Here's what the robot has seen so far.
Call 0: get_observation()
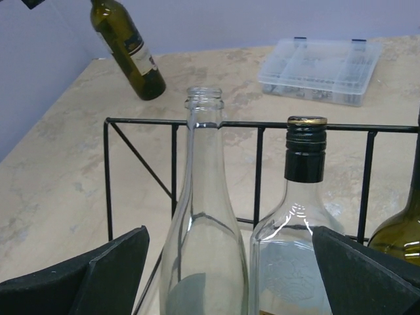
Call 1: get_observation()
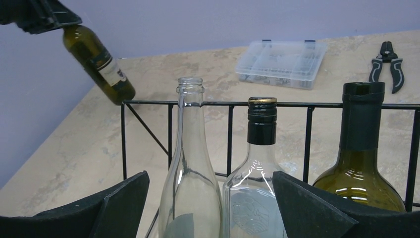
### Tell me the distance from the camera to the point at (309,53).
about 52.7 cm

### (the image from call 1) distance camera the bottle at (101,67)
about 51.8 cm

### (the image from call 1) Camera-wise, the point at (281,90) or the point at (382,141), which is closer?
the point at (382,141)

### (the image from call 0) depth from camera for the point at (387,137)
about 42.1 cm

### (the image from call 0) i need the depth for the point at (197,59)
about 73.9 cm

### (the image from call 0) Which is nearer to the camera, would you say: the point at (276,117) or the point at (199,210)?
the point at (199,210)

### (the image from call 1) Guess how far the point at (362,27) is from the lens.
about 56.3 cm

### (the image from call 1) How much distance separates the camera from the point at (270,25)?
about 64.2 cm

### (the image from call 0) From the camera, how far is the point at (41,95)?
about 83.8 cm

